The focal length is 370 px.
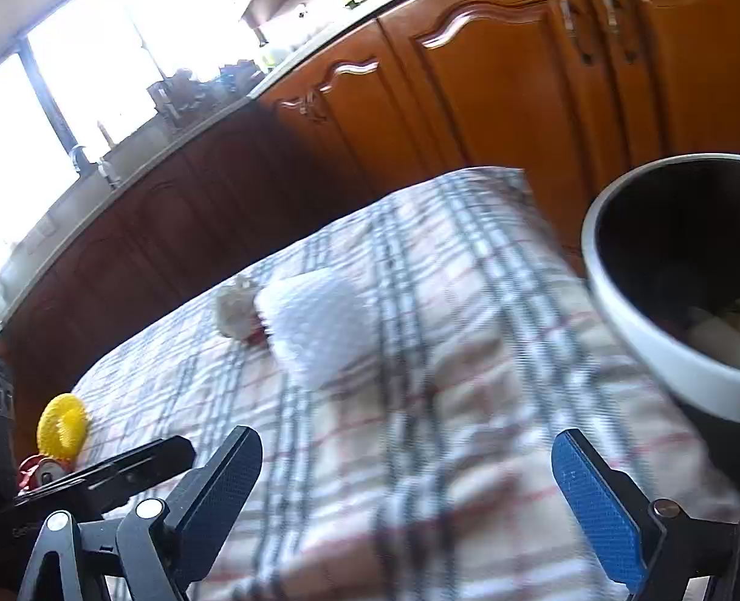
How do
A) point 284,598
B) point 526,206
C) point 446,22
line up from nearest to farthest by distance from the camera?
point 284,598 < point 526,206 < point 446,22

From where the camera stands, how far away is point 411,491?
141mm

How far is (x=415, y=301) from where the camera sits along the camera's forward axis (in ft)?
0.845

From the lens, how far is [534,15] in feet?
1.404

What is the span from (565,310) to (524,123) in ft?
1.948

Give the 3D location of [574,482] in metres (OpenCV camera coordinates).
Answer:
(0.055, 0.050, 0.082)

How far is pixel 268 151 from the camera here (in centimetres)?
147.1

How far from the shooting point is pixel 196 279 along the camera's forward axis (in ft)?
4.758

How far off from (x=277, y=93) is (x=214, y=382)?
1230 millimetres

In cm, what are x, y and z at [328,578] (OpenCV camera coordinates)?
(-2.0, 11.7, 12.6)

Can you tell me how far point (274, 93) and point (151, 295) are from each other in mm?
919

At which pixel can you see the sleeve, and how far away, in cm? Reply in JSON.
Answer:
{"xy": [324, 333], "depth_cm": 20.7}

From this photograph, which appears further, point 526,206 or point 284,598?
point 526,206

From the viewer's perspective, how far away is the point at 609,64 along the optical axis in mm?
399

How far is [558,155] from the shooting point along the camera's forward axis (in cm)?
60.5

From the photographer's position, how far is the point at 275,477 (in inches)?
7.73

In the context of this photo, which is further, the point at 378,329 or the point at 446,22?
the point at 446,22

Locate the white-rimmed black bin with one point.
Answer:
[731,279]

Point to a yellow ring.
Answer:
[62, 425]

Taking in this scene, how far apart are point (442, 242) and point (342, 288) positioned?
0.102 metres
